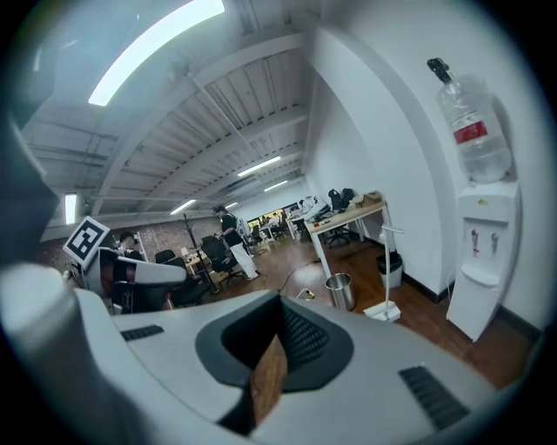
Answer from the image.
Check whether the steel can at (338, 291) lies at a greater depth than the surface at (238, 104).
no

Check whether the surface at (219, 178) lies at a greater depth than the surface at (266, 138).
yes

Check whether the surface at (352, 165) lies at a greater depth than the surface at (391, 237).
yes

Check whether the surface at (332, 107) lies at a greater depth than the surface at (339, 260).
no

